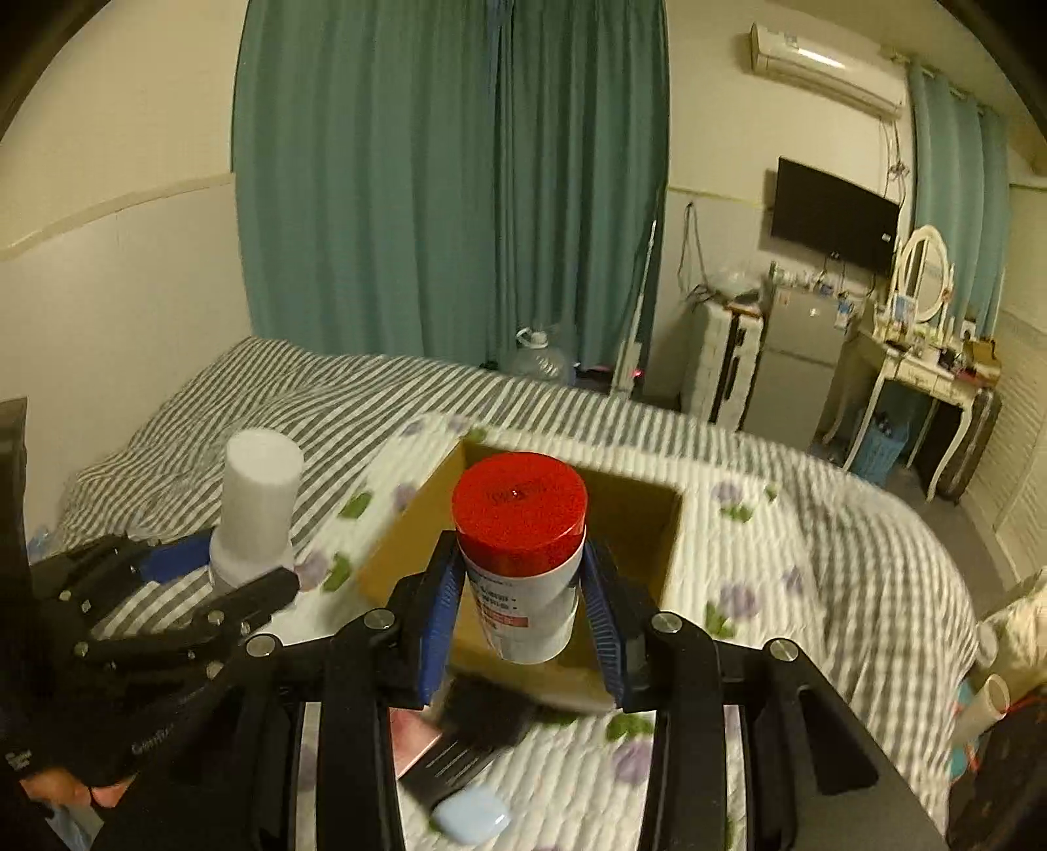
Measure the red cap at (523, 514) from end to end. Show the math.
Actual size ≈ 3.3 cm
Edge pixels: (452, 514), (584, 514)
Size in the image = 584 - 452 = 132 px
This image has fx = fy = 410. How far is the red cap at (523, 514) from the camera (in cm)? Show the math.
Depth = focal length · actual size / size in the image = 410 · 3.3 / 132 = 10.2 cm
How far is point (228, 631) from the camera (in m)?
0.098
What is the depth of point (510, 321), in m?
2.361
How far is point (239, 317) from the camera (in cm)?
79.6
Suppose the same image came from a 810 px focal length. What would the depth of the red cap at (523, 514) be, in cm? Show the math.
Depth = focal length · actual size / size in the image = 810 · 3.3 / 132 = 20.2 cm
